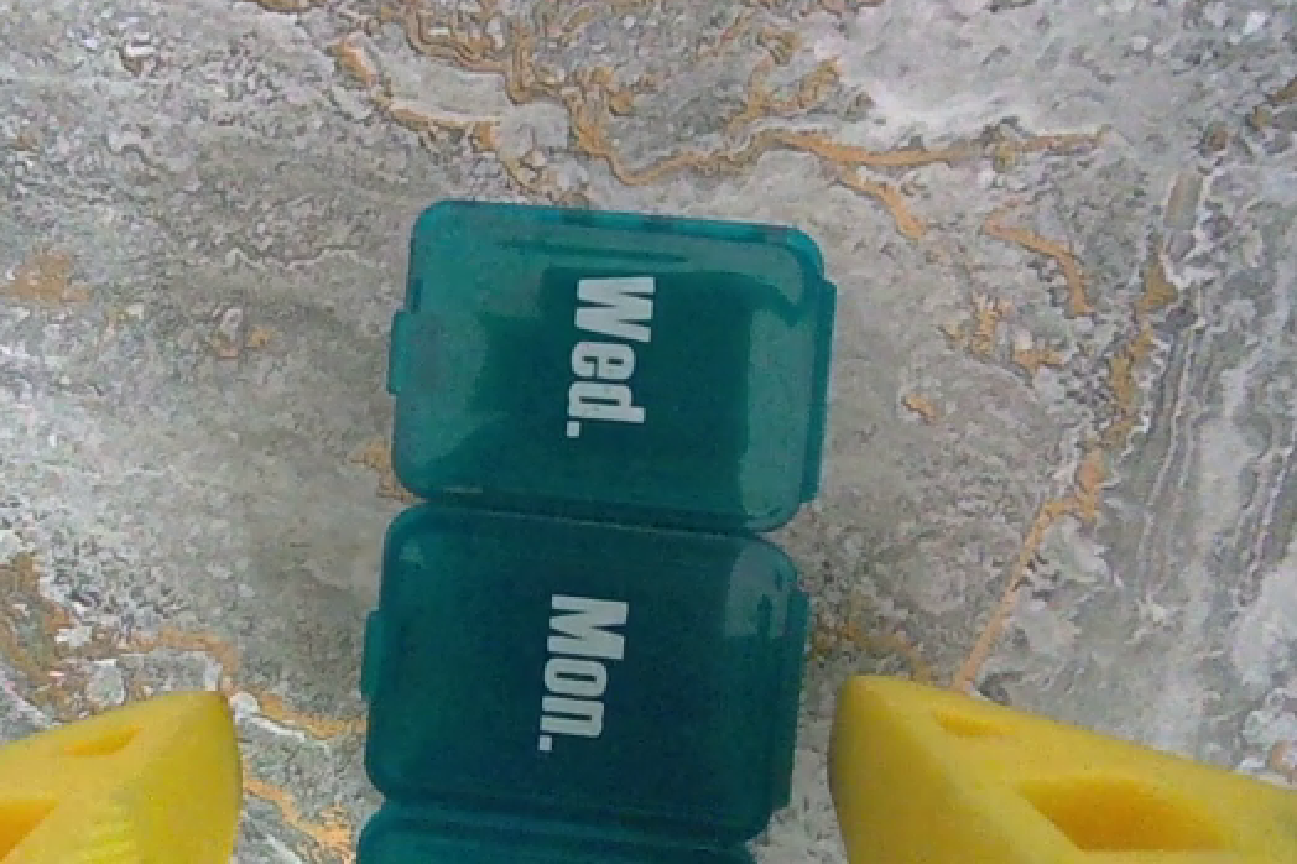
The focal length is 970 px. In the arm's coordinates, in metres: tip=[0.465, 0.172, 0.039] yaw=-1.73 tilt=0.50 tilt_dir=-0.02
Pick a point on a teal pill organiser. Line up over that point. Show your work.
Teal pill organiser: at (573, 672)
Where the gripper would land: (534, 731)
Gap right in the image ~ 0.004 m
Gap up in the image ~ 0.006 m
Image right, in the arm's axes = (cos(yaw), sin(yaw)) = (cos(-1.73), sin(-1.73)) = (-0.159, -0.987)
Image up, in the arm's axes = (-sin(yaw), cos(yaw)) = (0.987, -0.159)
Move = gap right * image right + gap up * image up = 0.004 * (-0.159, -0.987) + 0.006 * (0.987, -0.159) = (0.005, -0.005) m
New position = tip + move = (0.465, 0.172) + (0.005, -0.005) = (0.470, 0.167) m
Length of the move = sqrt(0.005**2 + (-0.005)**2) = 0.007 m
Already lined up (within 0.02 m)? 0.007 < 0.02, so yes
